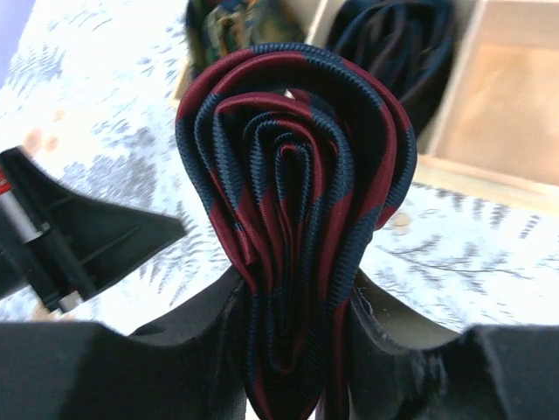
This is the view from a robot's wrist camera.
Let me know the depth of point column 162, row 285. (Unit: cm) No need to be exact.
Roughly 35 centimeters.

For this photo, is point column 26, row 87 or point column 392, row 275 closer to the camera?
Point column 392, row 275 is closest.

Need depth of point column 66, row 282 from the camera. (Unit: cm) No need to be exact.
Close to 23 centimeters.

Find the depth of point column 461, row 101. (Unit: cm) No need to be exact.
27 centimeters from the camera.

